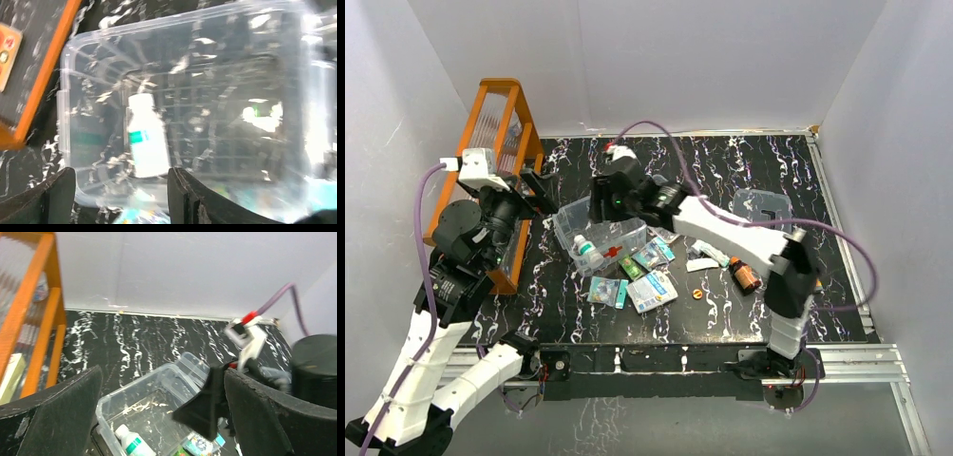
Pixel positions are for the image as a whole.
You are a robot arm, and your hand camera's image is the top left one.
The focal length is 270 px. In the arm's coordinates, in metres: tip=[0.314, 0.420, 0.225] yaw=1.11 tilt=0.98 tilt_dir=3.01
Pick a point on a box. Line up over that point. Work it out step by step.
Box: at (190, 78)
Going straight down, the gripper lands at: (196, 159)
Offset right in the picture ≈ -0.007 m
Offset up in the picture ≈ 0.100 m
Picture right, in the arm's axes = (cos(yaw), sin(yaw)) = (cos(1.11), sin(1.11)) = (0.445, 0.896)
Picture up, in the arm's axes = (-sin(yaw), cos(yaw)) = (-0.896, 0.445)
Move = offset right × picture right + offset up × picture up = -0.007 × (0.445, 0.896) + 0.100 × (-0.896, 0.445) = (-0.093, 0.038) m
Goal = tip + move = (0.314, 0.420) + (-0.093, 0.038) = (0.221, 0.458) m
Length of the move = √((-0.093)² + 0.038²) = 0.100 m
Lined up before moving (within 0.02 m)? 0.100 ≥ 0.02, so no
